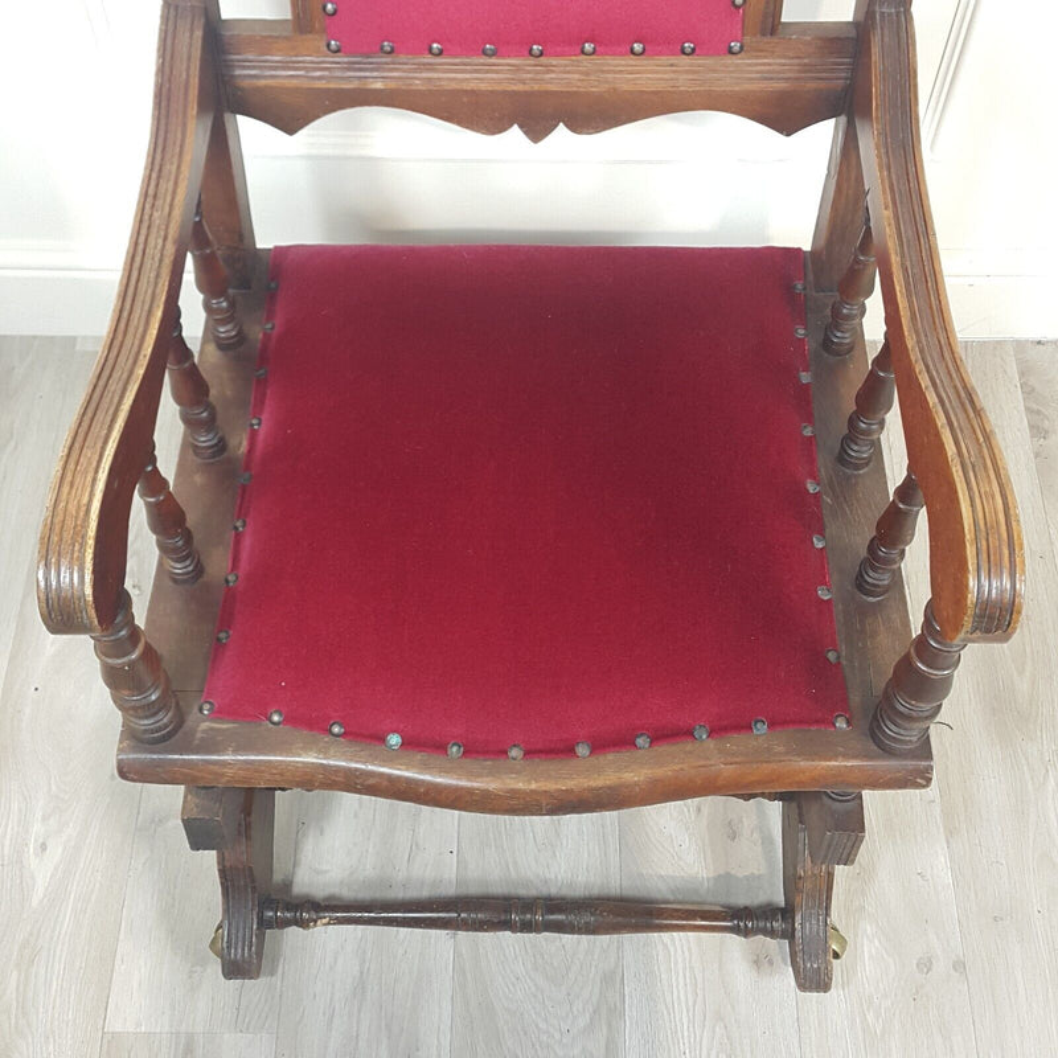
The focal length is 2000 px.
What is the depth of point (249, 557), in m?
1.417
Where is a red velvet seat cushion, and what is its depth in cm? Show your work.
Pixel: (528, 500)
Opposite edges: (237, 516), (808, 489)
Span in pixels = √((808 - 237)² + (516 - 489)²) = 572 px
Physical span ≈ 40.7 cm
Depth = focal length × physical span / span in pixels = 2000 × 40.7 / 572 = 142.3 cm
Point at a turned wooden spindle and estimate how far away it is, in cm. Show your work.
Pixel: (136, 679)
Opposite edges: (122, 589), (162, 741)
Span in pixels = √((162 - 122)² + (741 - 589)²) = 157 px
Physical span ≈ 10.5 cm
Depth = focal length × physical span / span in pixels = 2000 × 10.5 / 157 = 133.8 cm
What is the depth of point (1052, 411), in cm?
200.9
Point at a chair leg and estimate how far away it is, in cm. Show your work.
Pixel: (236, 868)
Opposite edges: (228, 788), (247, 979)
Span in pixels = √((247 - 228)² + (979 - 788)²) = 192 px
Physical span ≈ 16.0 cm
Depth = focal length × physical span / span in pixels = 2000 × 16.0 / 192 = 166.7 cm
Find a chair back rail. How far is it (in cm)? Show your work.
Pixel: (541, 83)
Opposite edges: (224, 78), (848, 83)
Span in pixels = √((848 - 224)² + (83 - 78)²) = 624 px
Physical span ≈ 44.7 cm
Depth = focal length × physical span / span in pixels = 2000 × 44.7 / 624 = 143.3 cm
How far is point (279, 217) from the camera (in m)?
1.816
